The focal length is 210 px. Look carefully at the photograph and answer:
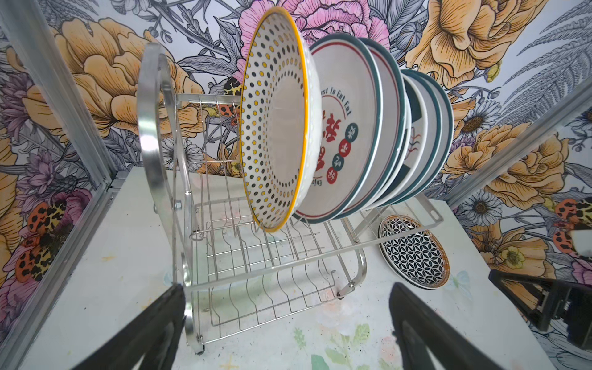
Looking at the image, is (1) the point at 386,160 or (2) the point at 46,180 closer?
(1) the point at 386,160

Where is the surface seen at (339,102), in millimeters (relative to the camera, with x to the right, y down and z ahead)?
(57, -79, 232)

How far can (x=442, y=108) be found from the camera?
234 millimetres

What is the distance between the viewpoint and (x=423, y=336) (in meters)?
0.075

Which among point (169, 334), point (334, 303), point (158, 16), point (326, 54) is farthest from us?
point (334, 303)

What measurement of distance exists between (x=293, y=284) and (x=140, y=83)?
1.522 ft

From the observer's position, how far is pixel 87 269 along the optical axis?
41.5 centimetres

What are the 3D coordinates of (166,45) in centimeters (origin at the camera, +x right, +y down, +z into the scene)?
(-23.2, -23.6, 39.6)

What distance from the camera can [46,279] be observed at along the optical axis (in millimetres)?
418

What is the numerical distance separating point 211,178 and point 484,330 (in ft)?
2.706

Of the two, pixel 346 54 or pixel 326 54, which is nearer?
pixel 346 54

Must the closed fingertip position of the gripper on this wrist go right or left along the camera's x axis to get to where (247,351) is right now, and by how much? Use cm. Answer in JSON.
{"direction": "left", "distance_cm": 7.7}

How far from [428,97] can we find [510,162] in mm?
729

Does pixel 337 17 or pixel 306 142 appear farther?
pixel 337 17

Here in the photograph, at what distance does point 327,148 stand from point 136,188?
542 mm

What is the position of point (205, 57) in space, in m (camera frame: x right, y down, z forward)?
(-0.166, -0.226, 0.417)

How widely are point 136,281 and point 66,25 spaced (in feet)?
1.484

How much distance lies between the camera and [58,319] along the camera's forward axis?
1.180ft

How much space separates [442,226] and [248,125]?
78.0 centimetres

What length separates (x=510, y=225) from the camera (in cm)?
67.9

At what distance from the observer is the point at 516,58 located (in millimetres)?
480

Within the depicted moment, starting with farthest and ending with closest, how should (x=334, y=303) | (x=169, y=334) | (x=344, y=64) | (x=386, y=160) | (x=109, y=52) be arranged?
(x=334, y=303) → (x=109, y=52) → (x=344, y=64) → (x=386, y=160) → (x=169, y=334)

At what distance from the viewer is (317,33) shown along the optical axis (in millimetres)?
406

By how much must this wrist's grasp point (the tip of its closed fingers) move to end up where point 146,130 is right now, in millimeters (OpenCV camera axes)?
(-103, -83, 59)

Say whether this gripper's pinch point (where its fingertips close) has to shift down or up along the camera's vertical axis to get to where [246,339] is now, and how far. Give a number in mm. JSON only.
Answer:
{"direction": "down", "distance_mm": 242}

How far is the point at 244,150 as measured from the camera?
30.2 cm

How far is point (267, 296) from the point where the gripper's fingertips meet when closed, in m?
0.416
